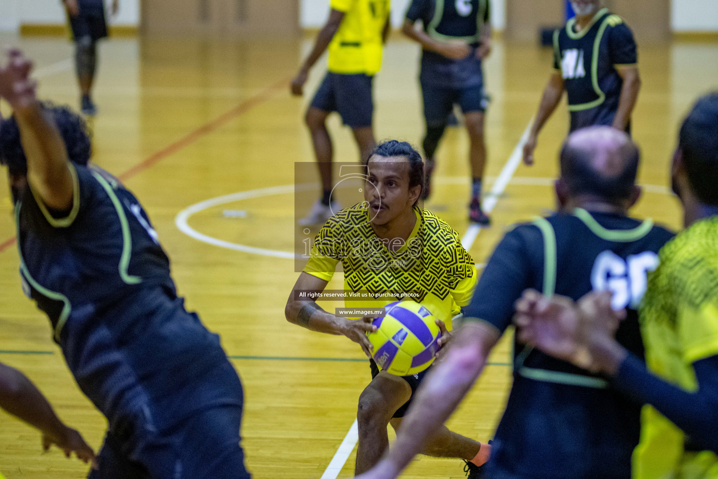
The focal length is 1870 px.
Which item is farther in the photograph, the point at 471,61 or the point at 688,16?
the point at 688,16

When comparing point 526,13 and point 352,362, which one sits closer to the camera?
point 352,362

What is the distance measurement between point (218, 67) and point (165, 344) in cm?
3087

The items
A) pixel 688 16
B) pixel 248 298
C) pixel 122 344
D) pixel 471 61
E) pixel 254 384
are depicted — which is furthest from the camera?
pixel 688 16

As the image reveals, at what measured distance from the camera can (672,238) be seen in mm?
4320

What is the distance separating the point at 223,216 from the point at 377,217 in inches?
377

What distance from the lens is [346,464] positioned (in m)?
7.91

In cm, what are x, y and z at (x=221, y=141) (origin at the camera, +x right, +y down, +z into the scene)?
(-167, -119, 2273)

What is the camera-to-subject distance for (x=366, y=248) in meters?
6.81

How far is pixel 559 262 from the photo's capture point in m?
4.20

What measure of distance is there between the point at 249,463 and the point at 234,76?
85.4ft

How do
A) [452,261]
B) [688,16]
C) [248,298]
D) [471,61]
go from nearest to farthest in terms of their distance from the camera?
[452,261]
[248,298]
[471,61]
[688,16]

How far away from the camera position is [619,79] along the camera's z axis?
1247cm

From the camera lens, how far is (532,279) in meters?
4.21

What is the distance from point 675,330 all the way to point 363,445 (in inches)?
103

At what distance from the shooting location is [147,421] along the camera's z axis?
5090 mm

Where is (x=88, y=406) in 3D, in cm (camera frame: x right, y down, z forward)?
(-133, 82, 915)

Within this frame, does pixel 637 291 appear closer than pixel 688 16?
Yes

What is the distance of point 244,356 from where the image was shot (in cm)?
1043

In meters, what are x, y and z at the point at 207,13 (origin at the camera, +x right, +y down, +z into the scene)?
(-3.76, -5.60, 46.41)

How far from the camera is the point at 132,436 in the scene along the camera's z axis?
517 centimetres

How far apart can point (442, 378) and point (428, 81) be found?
38.7ft

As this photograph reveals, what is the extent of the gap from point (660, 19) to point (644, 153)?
23800 millimetres
